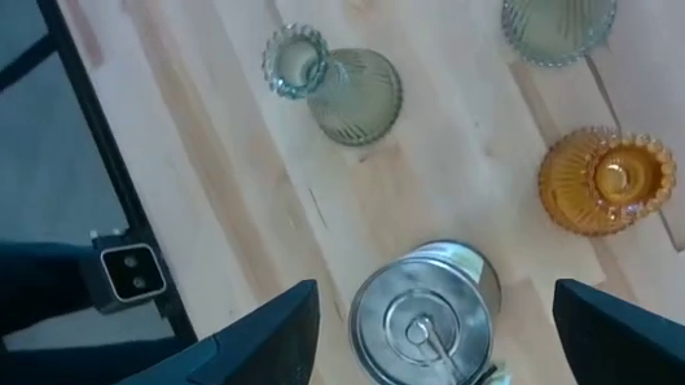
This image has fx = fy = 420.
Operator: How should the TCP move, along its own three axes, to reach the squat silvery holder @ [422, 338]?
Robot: left 0.003 metres, down 0.066 metres, forward 0.079 metres
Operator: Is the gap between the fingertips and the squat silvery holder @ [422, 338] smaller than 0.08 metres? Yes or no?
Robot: no
